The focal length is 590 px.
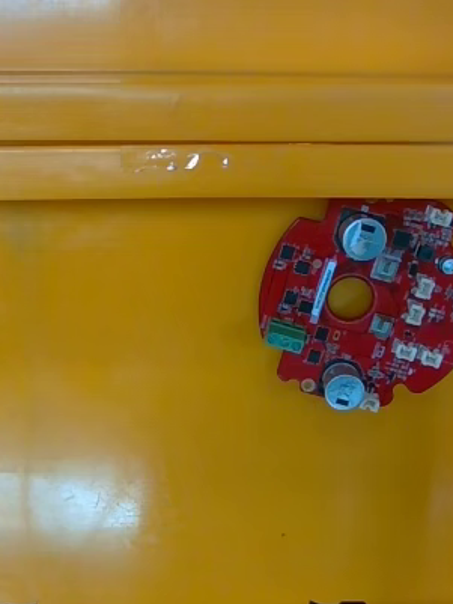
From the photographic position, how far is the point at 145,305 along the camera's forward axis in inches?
9.97

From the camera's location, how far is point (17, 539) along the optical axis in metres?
0.287

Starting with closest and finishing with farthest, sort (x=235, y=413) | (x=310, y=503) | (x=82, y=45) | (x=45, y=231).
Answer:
1. (x=82, y=45)
2. (x=45, y=231)
3. (x=235, y=413)
4. (x=310, y=503)

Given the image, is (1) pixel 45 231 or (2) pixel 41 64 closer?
(2) pixel 41 64

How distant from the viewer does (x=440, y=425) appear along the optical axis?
0.935ft

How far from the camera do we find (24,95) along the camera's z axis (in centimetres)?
16.5

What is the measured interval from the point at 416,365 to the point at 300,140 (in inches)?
4.86

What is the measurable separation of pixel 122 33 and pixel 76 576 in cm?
25.8

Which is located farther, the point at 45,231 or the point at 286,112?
the point at 45,231

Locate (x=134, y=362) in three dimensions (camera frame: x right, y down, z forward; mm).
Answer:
(-41, 27, 261)

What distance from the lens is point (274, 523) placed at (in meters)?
0.296

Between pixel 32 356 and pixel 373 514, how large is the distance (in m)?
0.187

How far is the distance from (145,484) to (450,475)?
0.495 ft

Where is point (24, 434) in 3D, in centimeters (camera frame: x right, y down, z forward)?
(-9.5, 6.2, 26.8)

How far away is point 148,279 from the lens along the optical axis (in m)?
0.250

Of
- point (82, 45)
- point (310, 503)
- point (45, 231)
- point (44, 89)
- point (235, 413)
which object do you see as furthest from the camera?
point (310, 503)

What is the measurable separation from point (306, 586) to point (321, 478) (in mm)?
70

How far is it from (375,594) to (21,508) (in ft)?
0.639

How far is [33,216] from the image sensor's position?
0.237 m

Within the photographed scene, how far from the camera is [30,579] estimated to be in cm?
29.6

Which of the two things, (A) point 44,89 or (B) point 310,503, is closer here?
(A) point 44,89

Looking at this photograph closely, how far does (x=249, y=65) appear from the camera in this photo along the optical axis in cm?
22.7

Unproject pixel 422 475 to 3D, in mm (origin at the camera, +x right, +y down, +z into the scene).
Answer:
(96, 86, 294)
